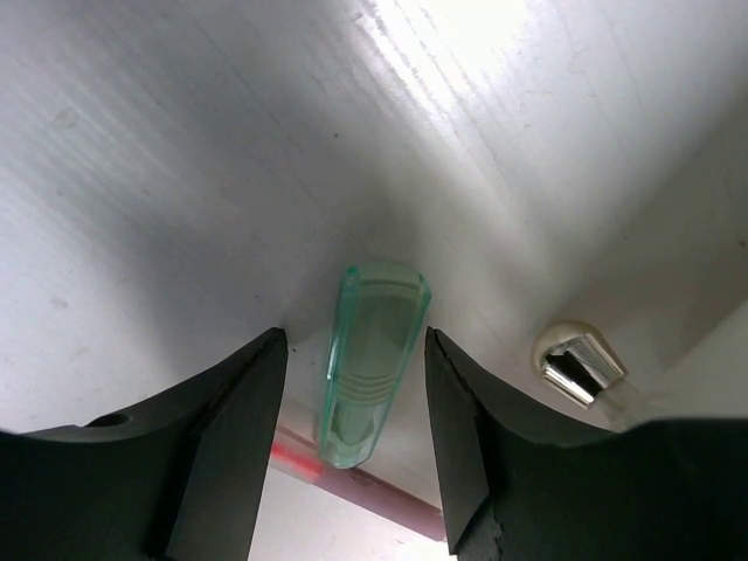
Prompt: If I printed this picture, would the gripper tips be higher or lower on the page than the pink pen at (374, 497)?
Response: In the picture, the gripper tips appear higher than the pink pen at (374, 497).

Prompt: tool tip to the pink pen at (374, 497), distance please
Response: My estimate: 0.090 m.

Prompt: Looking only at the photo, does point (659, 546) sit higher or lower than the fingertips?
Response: In the photo, point (659, 546) appears lower than the fingertips.

